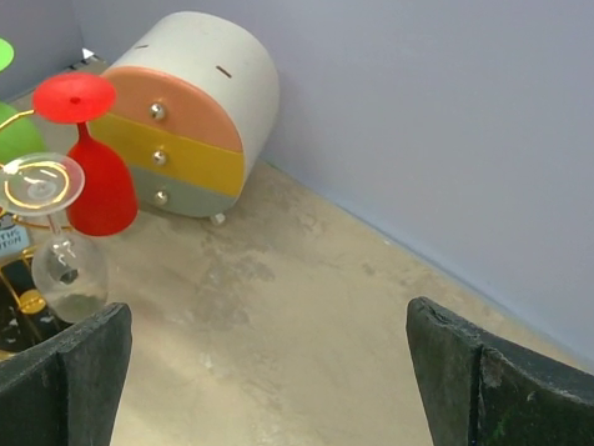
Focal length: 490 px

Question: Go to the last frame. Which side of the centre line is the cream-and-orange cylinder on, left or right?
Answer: Left

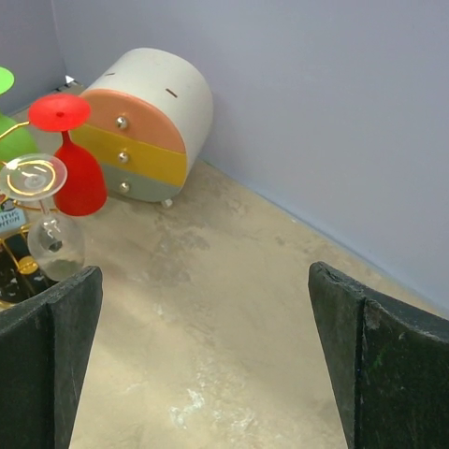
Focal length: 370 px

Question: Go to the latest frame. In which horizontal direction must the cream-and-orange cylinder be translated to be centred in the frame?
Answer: Right

